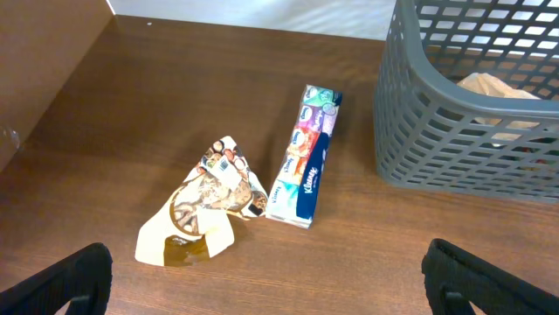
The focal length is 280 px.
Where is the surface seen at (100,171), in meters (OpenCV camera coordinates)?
(-0.334, 0.023, 0.524)

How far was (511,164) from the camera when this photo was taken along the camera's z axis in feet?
1.17

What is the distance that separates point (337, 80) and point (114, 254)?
1.773 ft

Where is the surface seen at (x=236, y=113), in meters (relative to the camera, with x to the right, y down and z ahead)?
(-0.091, -0.093, 0.587)

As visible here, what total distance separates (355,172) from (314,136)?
0.11 metres

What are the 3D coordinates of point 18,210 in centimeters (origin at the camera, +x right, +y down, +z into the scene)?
(-45.4, 9.0, 48.7)

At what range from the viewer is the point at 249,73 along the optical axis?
0.64m

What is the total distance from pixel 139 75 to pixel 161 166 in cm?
25.2

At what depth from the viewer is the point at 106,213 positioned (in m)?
0.48

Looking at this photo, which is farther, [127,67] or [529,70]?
[127,67]

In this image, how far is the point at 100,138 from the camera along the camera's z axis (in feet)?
1.83

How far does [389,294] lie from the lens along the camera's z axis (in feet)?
1.39

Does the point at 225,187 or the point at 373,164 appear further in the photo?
the point at 373,164

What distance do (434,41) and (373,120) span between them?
0.17 m

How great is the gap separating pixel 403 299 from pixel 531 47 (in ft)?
1.57

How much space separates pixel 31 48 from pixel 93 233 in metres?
0.39

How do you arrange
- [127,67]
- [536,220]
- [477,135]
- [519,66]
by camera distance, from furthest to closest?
1. [127,67]
2. [519,66]
3. [536,220]
4. [477,135]

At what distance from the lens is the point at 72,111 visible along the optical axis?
0.59 meters

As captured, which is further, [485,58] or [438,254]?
[485,58]

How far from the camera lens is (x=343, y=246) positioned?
1.505 feet

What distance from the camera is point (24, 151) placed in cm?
54.4

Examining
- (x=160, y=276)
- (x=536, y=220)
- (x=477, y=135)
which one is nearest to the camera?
(x=477, y=135)

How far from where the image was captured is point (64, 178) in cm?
51.6
